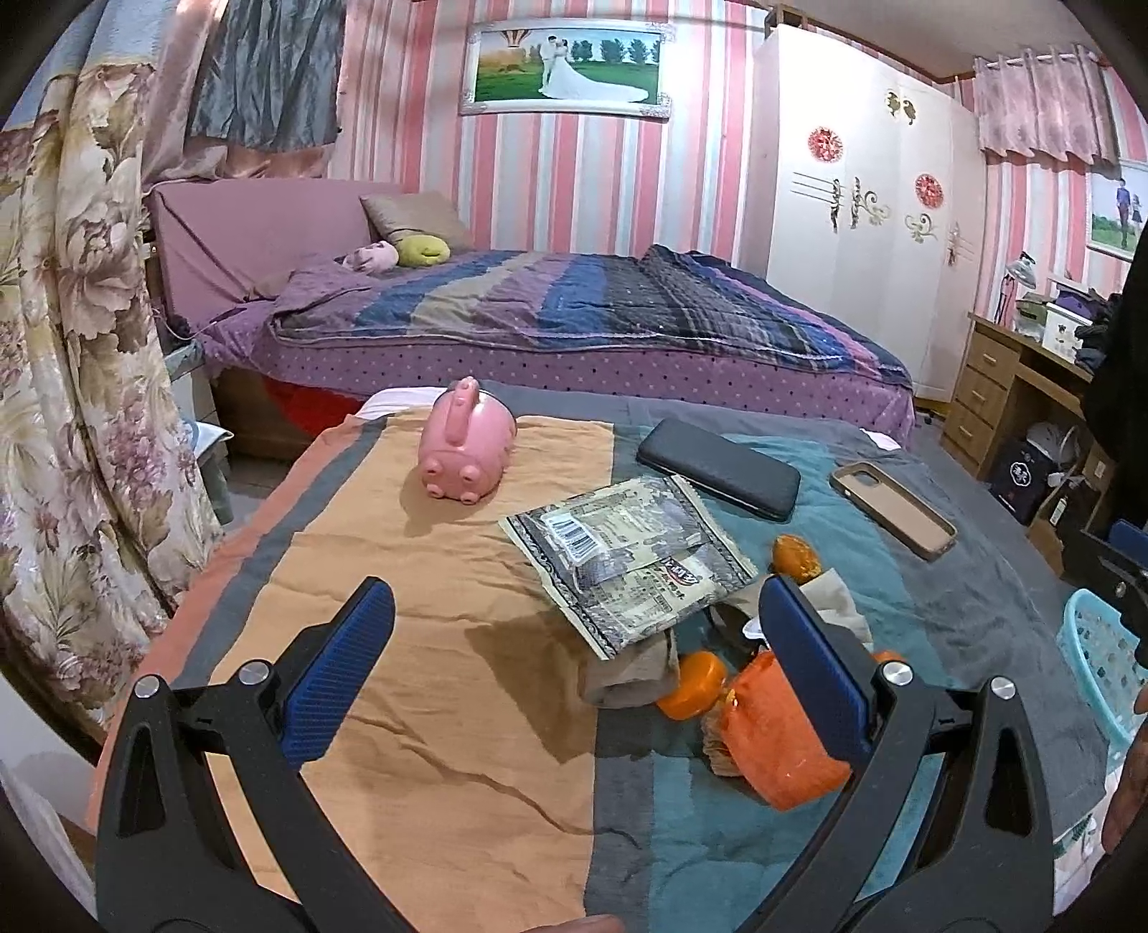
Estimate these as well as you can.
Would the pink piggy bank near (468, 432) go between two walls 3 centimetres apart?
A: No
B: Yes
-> A
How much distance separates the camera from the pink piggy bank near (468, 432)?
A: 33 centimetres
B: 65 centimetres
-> A
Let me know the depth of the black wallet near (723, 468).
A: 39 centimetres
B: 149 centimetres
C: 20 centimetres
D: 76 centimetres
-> A
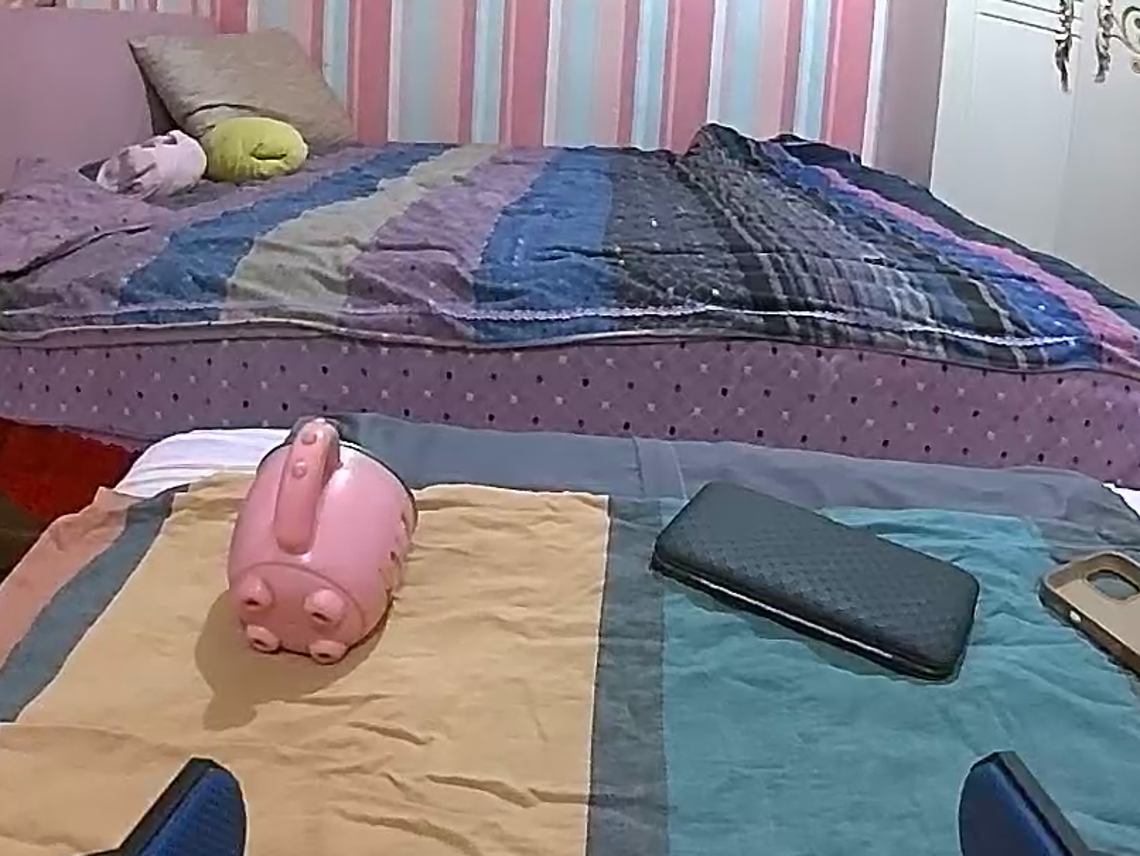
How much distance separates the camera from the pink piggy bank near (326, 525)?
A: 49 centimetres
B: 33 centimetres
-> B
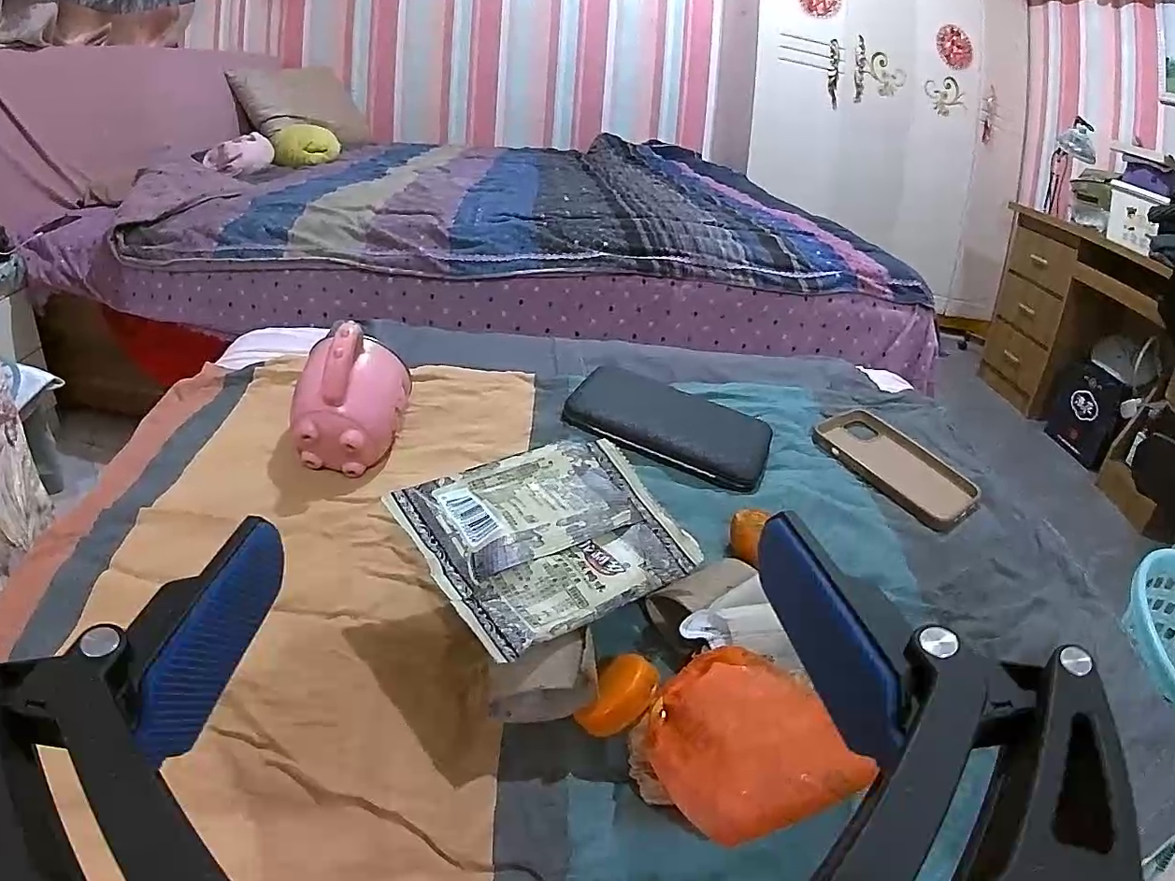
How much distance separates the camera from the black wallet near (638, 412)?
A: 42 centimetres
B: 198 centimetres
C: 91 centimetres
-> A
